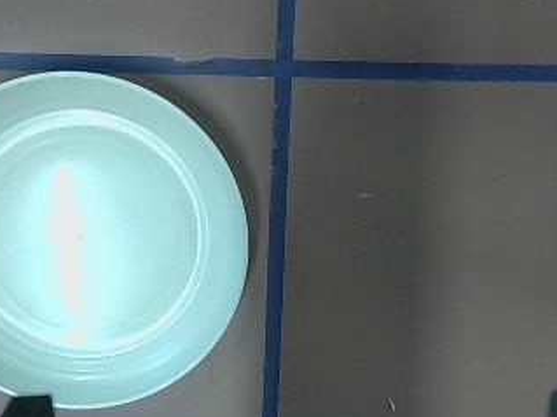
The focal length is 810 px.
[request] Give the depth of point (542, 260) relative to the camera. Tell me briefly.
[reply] About 50cm.
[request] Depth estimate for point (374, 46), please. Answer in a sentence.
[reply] It's about 48cm away.
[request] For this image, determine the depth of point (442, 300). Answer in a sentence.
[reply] Its depth is about 50cm.
